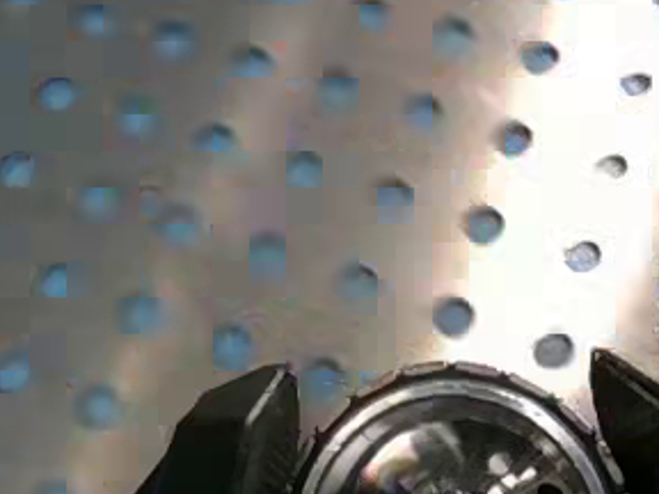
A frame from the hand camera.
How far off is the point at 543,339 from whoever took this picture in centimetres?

13.2

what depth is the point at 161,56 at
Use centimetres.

15.8

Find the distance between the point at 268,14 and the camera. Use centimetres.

15.8

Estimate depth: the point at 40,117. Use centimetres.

15.7

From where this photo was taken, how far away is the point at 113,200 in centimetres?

15.0

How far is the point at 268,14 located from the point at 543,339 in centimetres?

7.3

